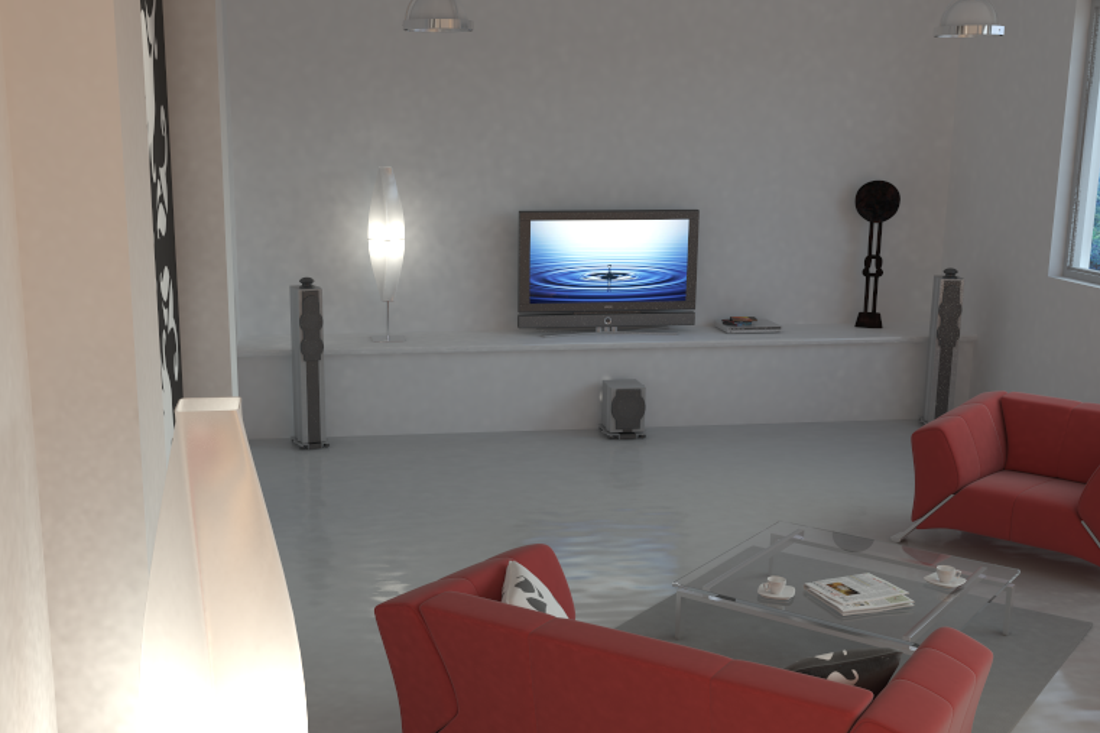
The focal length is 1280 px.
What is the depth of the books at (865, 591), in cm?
541.4
